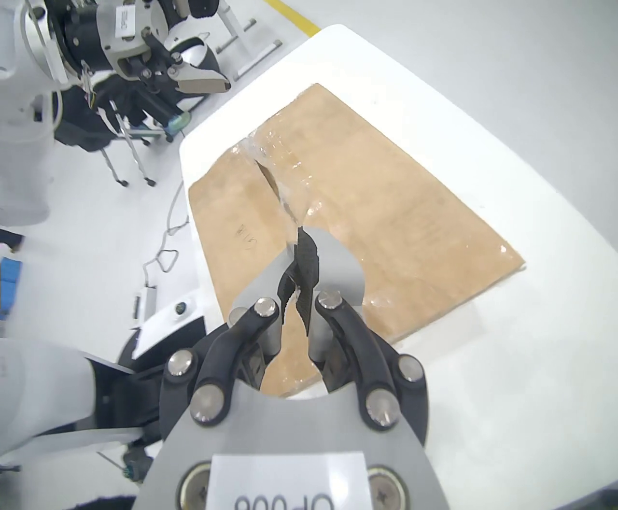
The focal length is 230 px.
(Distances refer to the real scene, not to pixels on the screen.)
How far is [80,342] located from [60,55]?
7.407 feet

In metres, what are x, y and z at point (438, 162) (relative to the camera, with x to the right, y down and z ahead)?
(0.221, -0.134, 0.354)

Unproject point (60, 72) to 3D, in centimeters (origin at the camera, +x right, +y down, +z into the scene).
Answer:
(-22.5, -16.5, 19.4)

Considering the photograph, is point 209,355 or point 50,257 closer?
point 209,355

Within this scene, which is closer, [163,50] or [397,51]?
[163,50]

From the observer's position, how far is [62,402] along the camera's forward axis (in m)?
0.427

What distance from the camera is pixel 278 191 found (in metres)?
0.262

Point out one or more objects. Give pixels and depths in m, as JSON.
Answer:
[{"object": "box", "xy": [386, 207], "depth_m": 0.198}]

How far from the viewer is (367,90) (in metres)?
0.465

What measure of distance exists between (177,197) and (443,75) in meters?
1.823

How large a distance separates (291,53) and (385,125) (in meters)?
0.425

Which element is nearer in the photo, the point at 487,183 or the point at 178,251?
the point at 487,183

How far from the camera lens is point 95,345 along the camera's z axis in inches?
62.21

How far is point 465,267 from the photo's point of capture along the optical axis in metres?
0.156

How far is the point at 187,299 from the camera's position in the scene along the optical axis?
847mm

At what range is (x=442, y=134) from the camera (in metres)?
0.365

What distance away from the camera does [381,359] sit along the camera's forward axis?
0.067 meters

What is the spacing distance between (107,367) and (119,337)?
1053 millimetres
